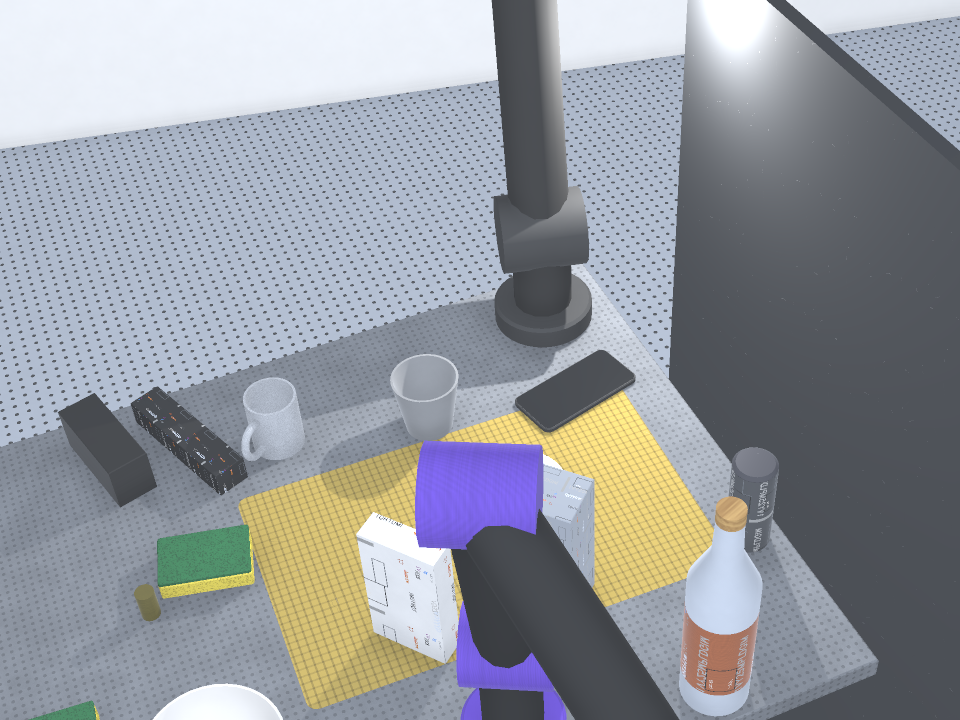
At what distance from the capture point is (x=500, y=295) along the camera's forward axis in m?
2.02

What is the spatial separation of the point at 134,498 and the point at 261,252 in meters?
1.84

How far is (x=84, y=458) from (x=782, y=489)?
0.98 metres

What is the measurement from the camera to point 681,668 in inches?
61.26

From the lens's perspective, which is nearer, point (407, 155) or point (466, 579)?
point (466, 579)

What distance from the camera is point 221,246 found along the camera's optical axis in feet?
11.95

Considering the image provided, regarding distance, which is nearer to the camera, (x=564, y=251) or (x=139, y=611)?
(x=139, y=611)

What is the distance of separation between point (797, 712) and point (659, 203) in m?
1.67

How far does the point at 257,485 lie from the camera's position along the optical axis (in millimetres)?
1837

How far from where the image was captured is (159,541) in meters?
1.74

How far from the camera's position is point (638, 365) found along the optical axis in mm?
1954

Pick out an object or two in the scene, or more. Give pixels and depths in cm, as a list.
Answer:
- cup (426,385): 189.4 cm
- box (409,588): 155.8 cm

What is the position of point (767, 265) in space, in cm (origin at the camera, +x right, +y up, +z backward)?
(38.1, 12.5, -192.0)

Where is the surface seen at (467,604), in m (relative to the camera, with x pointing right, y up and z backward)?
(-0.011, -0.219, -1.298)

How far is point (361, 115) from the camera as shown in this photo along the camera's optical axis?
402.5 centimetres

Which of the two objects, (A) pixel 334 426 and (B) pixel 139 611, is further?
(A) pixel 334 426

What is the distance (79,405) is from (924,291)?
41.32 inches

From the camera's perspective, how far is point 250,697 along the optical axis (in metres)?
1.55
